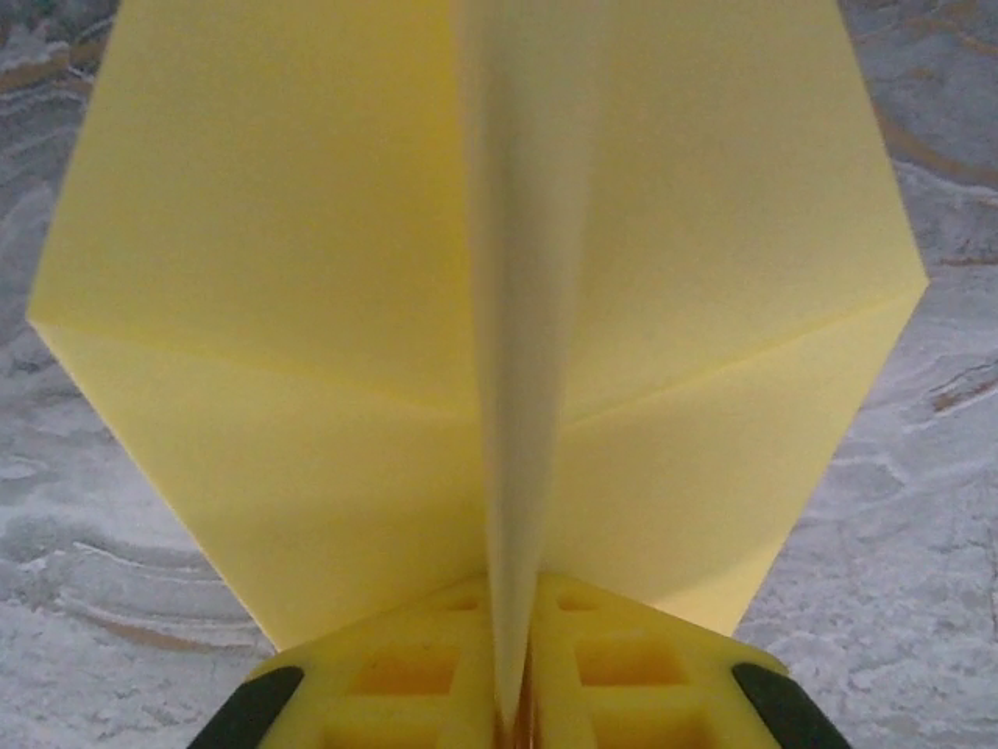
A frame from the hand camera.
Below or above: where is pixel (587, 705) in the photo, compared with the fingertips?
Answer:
below
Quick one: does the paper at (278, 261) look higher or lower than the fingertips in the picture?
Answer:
higher
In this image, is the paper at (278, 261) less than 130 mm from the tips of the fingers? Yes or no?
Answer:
yes
